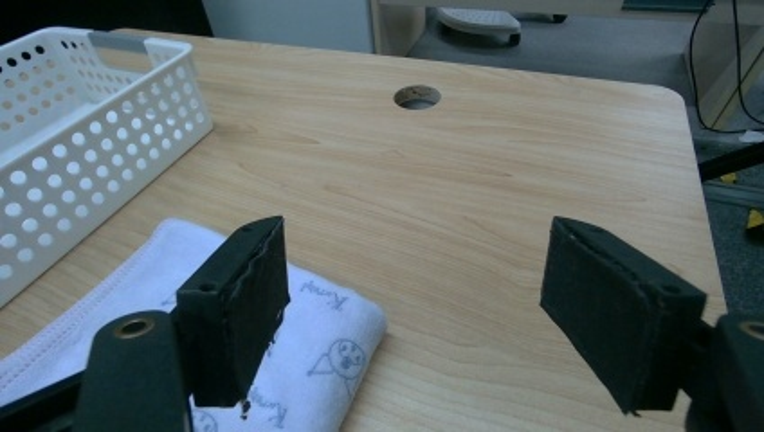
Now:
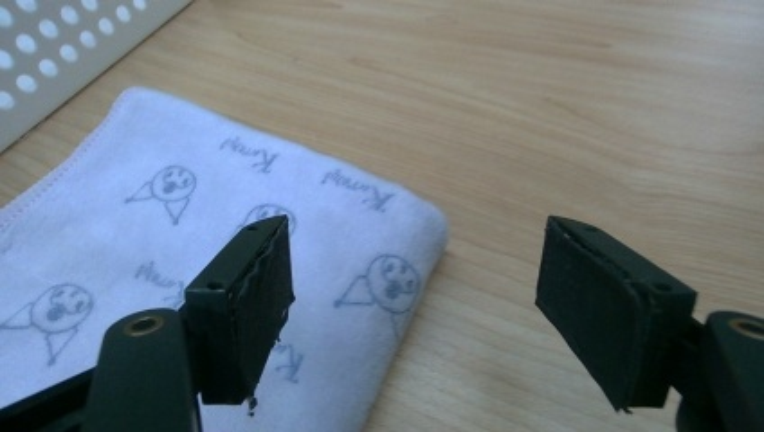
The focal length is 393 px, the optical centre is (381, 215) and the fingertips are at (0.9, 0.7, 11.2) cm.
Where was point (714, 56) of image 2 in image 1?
[580, 184]
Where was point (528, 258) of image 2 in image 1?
[445, 336]
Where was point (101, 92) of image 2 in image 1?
[133, 212]
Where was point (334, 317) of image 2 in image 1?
[307, 382]
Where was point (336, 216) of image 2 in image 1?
[309, 314]
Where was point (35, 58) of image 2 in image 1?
[90, 192]
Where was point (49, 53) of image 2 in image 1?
[100, 187]
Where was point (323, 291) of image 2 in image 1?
[299, 366]
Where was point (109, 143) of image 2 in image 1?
[150, 260]
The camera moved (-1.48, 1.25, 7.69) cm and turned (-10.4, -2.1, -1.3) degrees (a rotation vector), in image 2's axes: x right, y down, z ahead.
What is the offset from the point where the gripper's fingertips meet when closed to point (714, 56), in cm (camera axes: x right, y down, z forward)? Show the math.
Match in image 1: (580, 184)
Lens distortion: small
Without the rotation = (580, 184) rotated by (10.4, 2.1, 1.3) degrees = (607, 114)
Shift in x = 607 - 714 = -107 px
Pixels from centre = 607 - 381 = 226 px
Depth = (focal length × move right - pixels from centre × move ahead) / shift = (393 × (-1.48) - 226 × 7.69) / (-107) = (-581.64 - 1737.94) / (-107) = -2319.58 / (-107) = 21.7 cm
Right of the camera ≈ 18.6 cm
Down from the camera ≈ -8.9 cm
From the fingertips = (right, down, depth) - fingertips = (18.6, -8.9, 21.7) - (0.9, 0.7, 11.2) = (17.7, -9.6, 10.5) cm
Between the fingers? no
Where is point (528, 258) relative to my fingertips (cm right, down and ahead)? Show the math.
Match in image 1: (445, 336)
Lens distortion: small
Without the rotation = (445, 336) rotated by (10.4, 2.1, 1.3) degrees = (455, 263)
Shift in x = 455 - 528 = -73 px
Pixels from centre = 455 - 381 = 74 px
Depth = (focal length × move right - pixels from centre × move ahead) / shift = (393 × (-1.48) - 74 × 7.69) / (-73) = (-581.64 - 569.06) / (-73) = -1150.7 / (-73) = 15.8 cm
Right of the camera = (x - centre x) × depth / focal length = (528 - 381) × 15.8 / 393 = 5.9 cm
Down from the camera = (y - centre y) × depth / focal length = (258 - 215) × 15.8 / 393 = 1.7 cm
From the fingertips = (right, down, depth) - fingertips = (5.9, 1.7, 15.8) - (0.9, 0.7, 11.2) = (5.0, 1.0, 4.6) cm
Between the fingers? no
